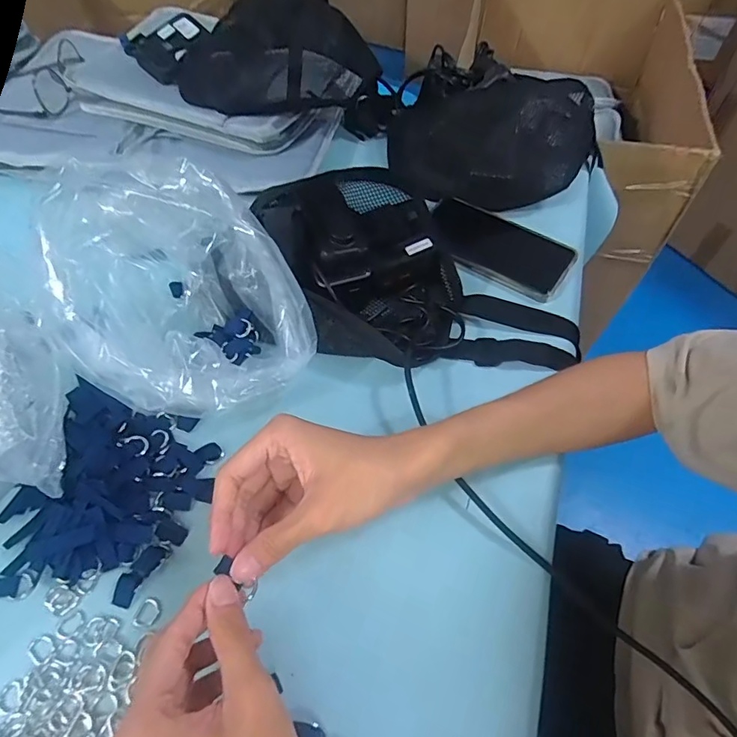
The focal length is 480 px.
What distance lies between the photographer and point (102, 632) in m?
0.331

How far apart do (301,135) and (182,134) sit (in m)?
0.144

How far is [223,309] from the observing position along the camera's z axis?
0.443 m

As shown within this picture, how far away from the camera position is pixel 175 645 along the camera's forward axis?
0.846 feet

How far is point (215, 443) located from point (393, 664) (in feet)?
0.705

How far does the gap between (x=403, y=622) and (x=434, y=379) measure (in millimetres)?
202

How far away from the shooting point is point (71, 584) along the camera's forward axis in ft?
1.136

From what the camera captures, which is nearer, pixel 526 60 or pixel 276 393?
pixel 276 393

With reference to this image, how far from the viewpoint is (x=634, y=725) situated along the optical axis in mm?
420

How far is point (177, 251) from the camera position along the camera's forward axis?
0.420 m

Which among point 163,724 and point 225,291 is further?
point 225,291

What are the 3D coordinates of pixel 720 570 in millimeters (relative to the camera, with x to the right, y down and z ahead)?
(345, 198, 471)

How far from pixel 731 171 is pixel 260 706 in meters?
1.609

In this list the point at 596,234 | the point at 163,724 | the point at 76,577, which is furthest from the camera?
the point at 596,234

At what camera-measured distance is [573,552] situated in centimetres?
53.1

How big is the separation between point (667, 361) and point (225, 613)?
0.366 meters

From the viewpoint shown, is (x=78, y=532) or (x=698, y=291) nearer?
(x=78, y=532)

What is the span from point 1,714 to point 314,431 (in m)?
0.270

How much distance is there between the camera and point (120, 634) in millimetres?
330

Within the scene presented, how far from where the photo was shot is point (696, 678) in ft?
1.316

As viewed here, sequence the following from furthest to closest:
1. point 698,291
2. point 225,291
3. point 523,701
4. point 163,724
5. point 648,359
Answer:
point 698,291
point 225,291
point 648,359
point 523,701
point 163,724

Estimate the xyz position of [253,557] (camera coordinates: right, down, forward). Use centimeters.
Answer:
(-7.0, 11.5, 29.2)

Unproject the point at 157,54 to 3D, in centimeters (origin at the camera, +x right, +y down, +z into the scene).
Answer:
(-26.3, -39.2, 59.9)
